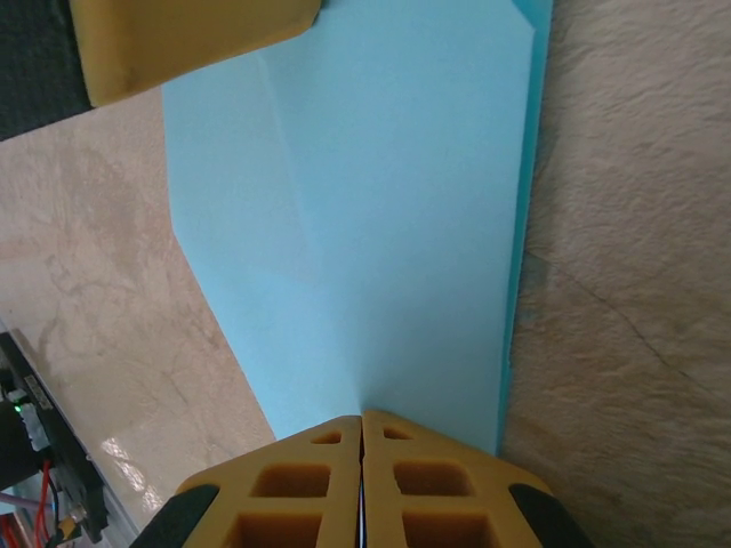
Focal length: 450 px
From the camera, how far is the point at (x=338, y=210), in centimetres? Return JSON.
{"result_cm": 8.2}
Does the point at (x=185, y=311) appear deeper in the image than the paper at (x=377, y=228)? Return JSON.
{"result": true}
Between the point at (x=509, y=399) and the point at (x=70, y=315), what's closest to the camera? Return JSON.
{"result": "point at (x=509, y=399)"}
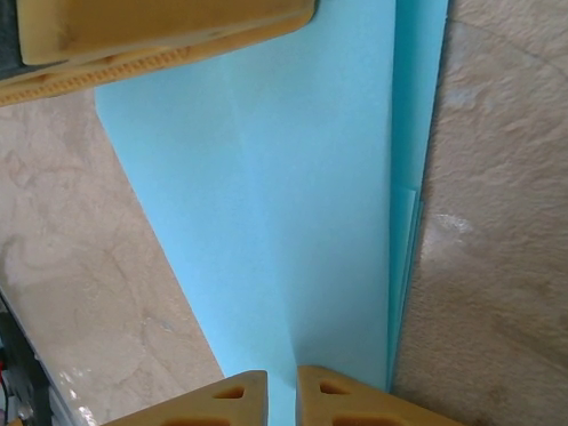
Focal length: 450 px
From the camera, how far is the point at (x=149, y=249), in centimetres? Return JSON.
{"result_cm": 14.2}
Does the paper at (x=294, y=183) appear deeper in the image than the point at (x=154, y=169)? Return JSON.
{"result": false}
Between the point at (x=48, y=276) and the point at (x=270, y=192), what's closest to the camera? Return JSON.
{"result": "point at (x=270, y=192)"}
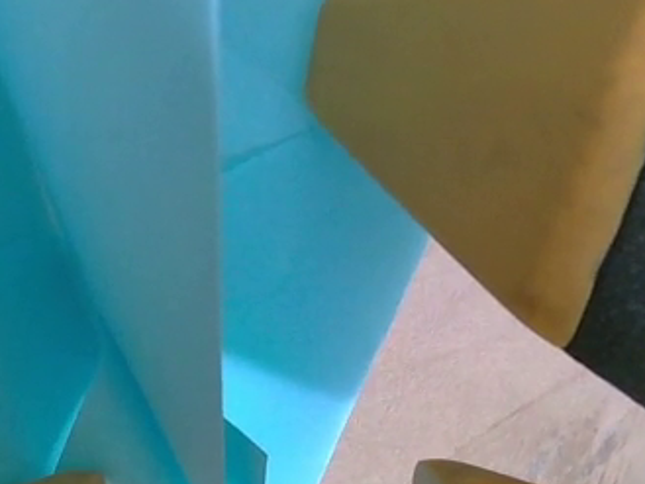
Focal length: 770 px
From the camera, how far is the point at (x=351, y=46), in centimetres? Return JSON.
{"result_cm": 8.0}
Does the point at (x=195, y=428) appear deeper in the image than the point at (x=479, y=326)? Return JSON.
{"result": false}
